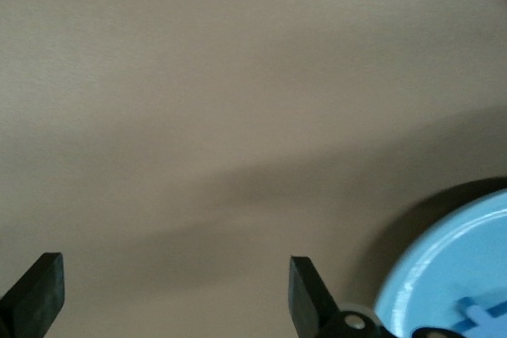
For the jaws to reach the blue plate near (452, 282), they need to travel 6.1in right, 1.3in down and 2.1in forward.
